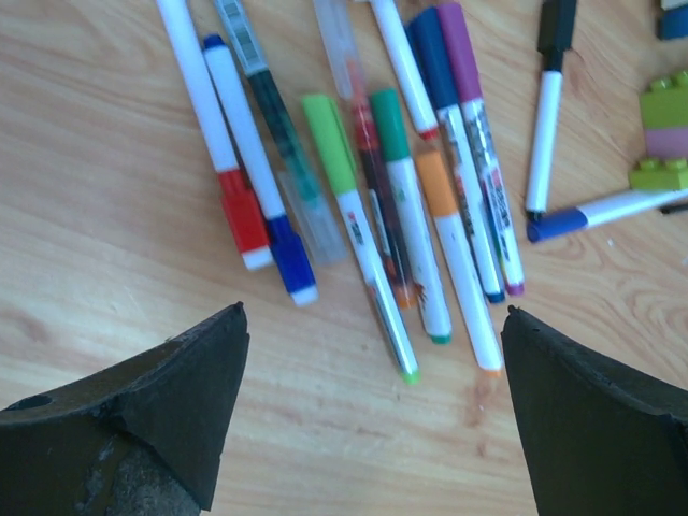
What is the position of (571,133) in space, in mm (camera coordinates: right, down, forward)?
(119, -65, 234)

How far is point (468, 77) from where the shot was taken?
0.663 feet

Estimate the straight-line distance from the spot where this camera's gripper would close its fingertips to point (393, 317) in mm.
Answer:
70

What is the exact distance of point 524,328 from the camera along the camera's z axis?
0.404 ft

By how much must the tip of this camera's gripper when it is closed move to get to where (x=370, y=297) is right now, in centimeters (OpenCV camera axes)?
(0.2, 0.0, 7.3)

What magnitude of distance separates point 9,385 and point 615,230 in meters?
0.300

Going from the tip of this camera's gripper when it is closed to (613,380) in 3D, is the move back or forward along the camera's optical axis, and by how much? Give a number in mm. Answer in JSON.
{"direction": "back", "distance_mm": 63}

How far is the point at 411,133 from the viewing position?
209mm

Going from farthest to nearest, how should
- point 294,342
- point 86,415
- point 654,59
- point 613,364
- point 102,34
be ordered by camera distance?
point 654,59
point 294,342
point 102,34
point 613,364
point 86,415

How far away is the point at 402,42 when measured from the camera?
193 mm

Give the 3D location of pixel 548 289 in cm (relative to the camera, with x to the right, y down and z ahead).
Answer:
(11.4, 1.8, 24.9)

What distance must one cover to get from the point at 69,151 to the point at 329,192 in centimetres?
9.9

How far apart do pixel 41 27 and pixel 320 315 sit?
150mm

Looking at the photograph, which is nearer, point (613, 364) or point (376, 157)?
point (613, 364)

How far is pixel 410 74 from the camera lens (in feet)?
0.647

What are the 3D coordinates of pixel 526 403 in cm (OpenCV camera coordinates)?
(4.8, 3.9, 11.9)

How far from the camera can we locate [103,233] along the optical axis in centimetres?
18.7

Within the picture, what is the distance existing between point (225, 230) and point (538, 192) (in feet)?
0.492

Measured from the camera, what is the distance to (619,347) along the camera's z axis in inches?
10.71

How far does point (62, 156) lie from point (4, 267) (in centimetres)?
4.6

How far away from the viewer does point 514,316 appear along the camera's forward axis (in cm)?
13.3

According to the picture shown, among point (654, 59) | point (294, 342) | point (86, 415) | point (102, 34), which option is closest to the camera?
point (86, 415)

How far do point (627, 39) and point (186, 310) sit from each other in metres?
0.257

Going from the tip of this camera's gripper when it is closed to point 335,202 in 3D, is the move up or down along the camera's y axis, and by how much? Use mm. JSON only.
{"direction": "up", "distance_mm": 43}

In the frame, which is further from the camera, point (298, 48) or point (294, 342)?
point (294, 342)

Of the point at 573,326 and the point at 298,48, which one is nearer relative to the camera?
the point at 298,48

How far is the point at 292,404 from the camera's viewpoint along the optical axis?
0.222 metres
